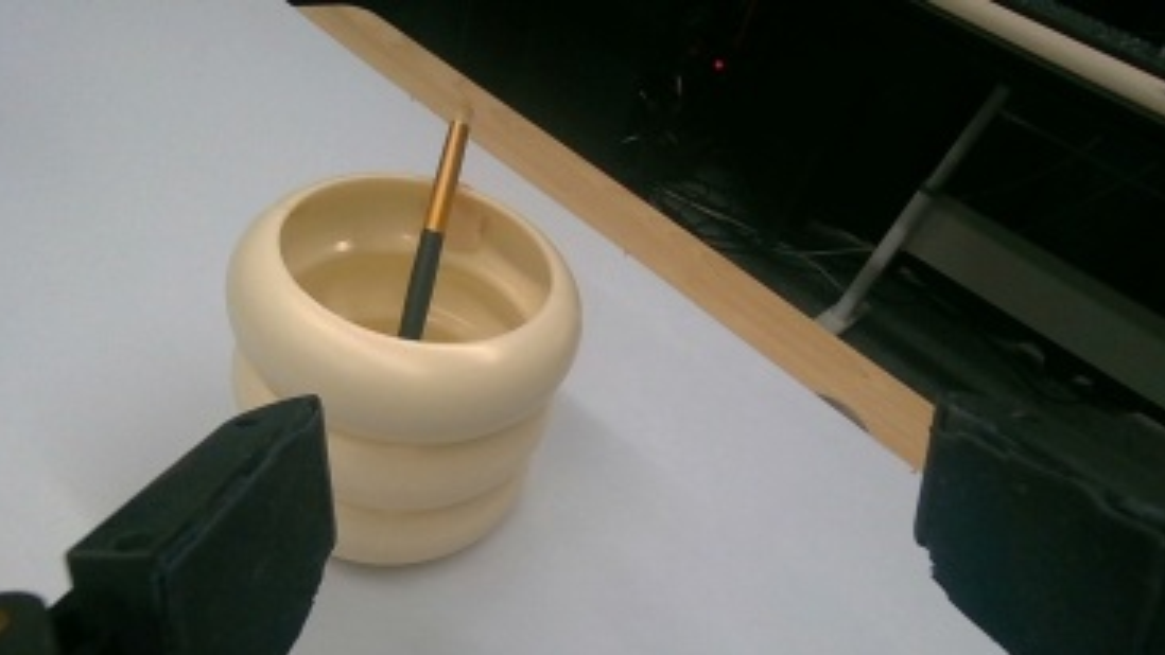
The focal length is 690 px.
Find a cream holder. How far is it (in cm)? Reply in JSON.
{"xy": [437, 405], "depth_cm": 18.0}
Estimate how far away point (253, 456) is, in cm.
7.6
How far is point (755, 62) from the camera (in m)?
1.944
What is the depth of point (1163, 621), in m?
0.062
